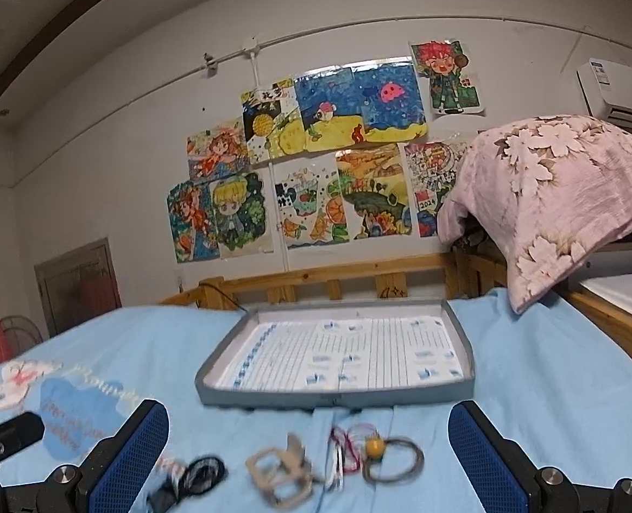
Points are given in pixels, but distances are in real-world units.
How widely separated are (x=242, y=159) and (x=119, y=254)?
86.1cm

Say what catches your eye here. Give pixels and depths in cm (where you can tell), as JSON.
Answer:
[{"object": "wooden bed rail", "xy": [358, 275], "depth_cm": 128.6}, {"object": "shallow grey tray", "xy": [336, 401], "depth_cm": 34.3}, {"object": "beige bracelet", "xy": [278, 476]}, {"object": "light blue bedsheet", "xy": [548, 430], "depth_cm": 19.4}, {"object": "pink floral cloth", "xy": [564, 185], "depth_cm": 44.0}, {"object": "yellow bead", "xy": [374, 447], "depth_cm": 25.5}]

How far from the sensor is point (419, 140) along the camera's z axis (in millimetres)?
1226

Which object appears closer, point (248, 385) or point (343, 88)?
point (248, 385)

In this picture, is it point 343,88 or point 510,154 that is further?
point 343,88

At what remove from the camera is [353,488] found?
0.22 metres

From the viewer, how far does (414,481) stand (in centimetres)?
20.7

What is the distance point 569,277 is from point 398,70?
1.11 metres

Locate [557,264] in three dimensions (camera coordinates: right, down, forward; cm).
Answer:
(36.6, -0.4, 41.2)

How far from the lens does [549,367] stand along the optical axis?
27.8 centimetres

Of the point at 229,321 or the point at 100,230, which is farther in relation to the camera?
the point at 100,230

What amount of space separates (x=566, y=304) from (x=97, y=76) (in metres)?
2.37

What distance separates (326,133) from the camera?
4.265ft

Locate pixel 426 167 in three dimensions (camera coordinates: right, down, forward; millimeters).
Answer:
(428, -358, 1232)

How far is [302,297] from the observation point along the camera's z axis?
1361 millimetres

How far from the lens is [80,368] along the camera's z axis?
0.42 metres

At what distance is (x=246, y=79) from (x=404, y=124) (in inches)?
28.11

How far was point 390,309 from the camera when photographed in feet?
1.85
